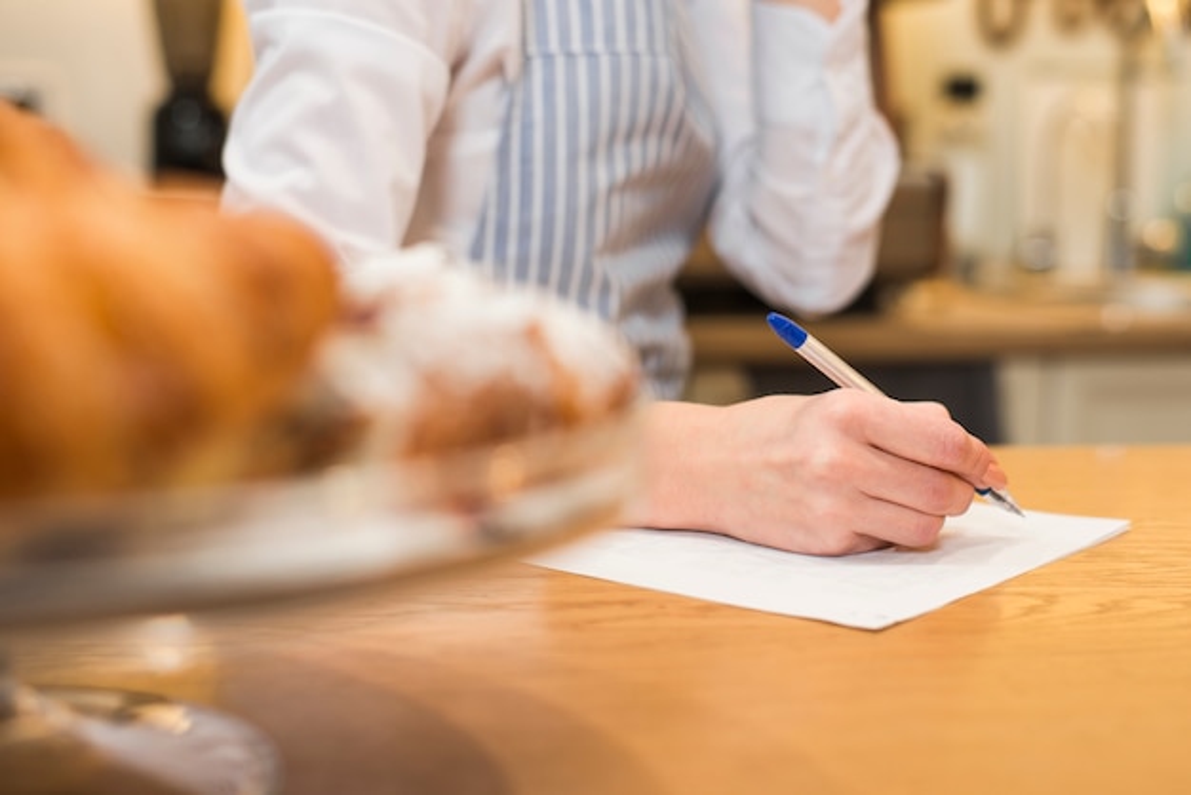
How long is the pen @ <853, 381>?
Answer: Approximately 0.145 m
For a two-finger grasp, how wide is the pen @ <853, 381>?
Answer: Approximately 0.008 m
Seen from the camera, which is farther off, the pen @ <853, 381> or the blurred pastry @ <472, 354>?
Answer: The pen
